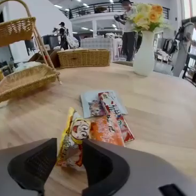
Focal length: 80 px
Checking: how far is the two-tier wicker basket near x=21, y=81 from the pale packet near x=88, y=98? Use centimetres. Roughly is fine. 31 centimetres
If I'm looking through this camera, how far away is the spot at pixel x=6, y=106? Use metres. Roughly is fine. 0.15 metres
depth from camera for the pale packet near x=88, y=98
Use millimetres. 197 millimetres
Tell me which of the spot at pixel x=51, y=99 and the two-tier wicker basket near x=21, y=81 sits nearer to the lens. The spot at pixel x=51, y=99
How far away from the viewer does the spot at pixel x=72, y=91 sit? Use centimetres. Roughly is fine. 24 centimetres
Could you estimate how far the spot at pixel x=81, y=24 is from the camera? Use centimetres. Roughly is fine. 442 centimetres
